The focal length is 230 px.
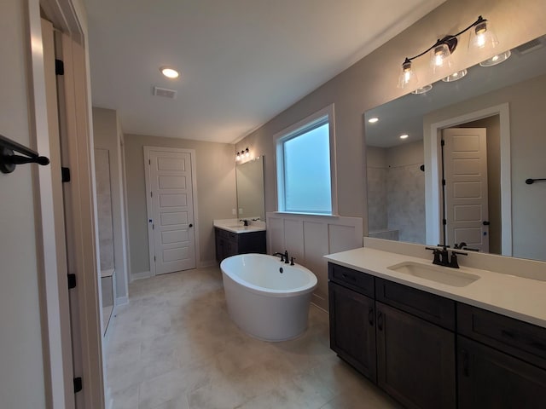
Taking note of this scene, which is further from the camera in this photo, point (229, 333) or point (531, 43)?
point (229, 333)

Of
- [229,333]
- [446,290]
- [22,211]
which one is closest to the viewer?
[22,211]

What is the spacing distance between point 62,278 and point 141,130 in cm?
336

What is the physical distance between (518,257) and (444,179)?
635mm

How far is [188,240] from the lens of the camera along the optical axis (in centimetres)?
454

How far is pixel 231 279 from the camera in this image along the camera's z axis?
8.09 ft

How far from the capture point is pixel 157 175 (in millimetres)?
4250

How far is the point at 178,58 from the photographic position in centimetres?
202

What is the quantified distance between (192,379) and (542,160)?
8.75 feet

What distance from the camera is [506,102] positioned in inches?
53.2

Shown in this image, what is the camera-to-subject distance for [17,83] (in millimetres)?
596

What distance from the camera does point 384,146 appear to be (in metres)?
2.02

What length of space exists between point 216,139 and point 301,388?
13.7 ft

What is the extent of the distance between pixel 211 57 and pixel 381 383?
2.82 metres

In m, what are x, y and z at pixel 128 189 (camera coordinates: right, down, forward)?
(-2.54, -0.26, 4.04)

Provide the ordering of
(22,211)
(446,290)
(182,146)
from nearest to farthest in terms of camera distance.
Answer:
(22,211), (446,290), (182,146)

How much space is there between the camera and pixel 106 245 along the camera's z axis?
2977 mm

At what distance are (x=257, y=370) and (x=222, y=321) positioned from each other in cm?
85

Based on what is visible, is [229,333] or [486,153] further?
[229,333]

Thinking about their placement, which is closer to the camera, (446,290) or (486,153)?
(446,290)

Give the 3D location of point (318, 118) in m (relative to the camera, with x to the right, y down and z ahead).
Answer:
(0.52, -0.99, 2.64)

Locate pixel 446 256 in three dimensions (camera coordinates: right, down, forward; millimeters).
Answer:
(1187, 353, 1573)

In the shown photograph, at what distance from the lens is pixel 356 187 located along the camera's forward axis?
2232 millimetres
